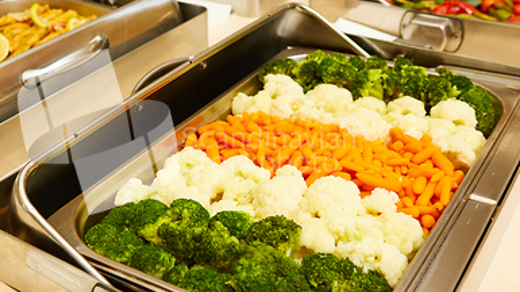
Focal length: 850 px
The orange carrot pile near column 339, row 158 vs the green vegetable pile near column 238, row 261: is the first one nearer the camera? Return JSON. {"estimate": false}
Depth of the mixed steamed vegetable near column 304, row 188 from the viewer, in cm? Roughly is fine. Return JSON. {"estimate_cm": 86}
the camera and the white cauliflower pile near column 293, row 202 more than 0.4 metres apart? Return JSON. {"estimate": true}
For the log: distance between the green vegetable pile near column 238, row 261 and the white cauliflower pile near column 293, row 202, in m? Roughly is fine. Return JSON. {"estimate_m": 0.11}
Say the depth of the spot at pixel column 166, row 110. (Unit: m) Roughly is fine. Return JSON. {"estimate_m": 0.99}
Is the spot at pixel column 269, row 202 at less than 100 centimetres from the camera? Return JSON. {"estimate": true}
